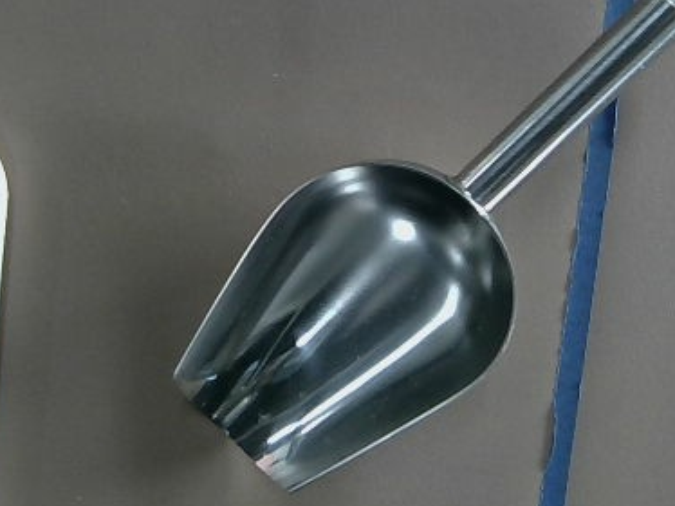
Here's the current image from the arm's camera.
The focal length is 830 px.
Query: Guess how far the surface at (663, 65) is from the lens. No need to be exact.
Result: 33 cm, roughly.
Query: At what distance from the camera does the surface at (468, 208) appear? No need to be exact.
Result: It's roughly 29 cm from the lens.
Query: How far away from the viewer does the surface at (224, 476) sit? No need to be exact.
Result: 37 cm from the camera.
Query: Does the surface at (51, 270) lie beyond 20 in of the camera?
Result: no
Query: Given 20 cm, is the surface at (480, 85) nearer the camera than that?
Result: no
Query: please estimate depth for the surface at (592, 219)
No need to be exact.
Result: Close to 34 cm.
